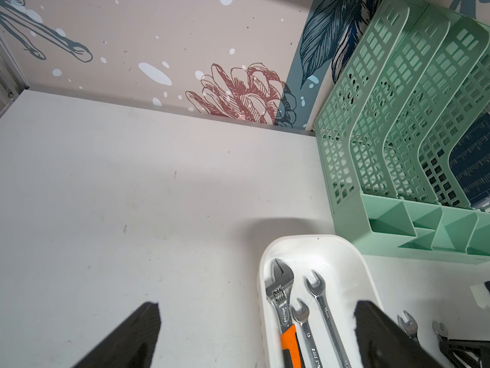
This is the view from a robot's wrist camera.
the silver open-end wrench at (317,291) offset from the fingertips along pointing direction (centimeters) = 17.6
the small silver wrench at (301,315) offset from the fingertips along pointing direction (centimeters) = 14.4
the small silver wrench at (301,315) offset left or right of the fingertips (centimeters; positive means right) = +6.4
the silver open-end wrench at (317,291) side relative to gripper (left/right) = right
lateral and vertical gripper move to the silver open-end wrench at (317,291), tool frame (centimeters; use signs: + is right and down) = [+9.4, +20.7]
